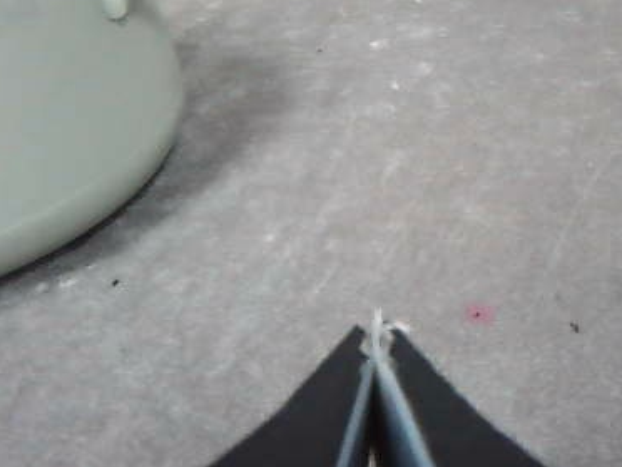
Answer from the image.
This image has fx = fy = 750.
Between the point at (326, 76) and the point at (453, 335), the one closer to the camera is the point at (453, 335).
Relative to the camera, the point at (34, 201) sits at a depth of 31.9 cm.
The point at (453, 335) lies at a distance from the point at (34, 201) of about 17.7 cm.
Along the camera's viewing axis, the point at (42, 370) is 30.7 cm out.
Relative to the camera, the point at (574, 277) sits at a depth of 29.9 cm.
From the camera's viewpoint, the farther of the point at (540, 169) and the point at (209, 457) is the point at (540, 169).
